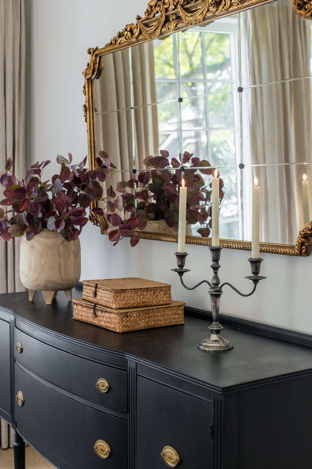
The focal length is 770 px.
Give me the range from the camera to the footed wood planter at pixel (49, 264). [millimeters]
2587 millimeters.

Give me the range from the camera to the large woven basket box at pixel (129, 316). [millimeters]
2181 millimeters.

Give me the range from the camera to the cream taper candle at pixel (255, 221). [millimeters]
1943 millimeters.

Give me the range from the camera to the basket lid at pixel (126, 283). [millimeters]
2333 millimeters.

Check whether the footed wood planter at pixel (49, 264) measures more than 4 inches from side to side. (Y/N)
Y.

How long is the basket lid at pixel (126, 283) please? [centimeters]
26.7 centimeters.

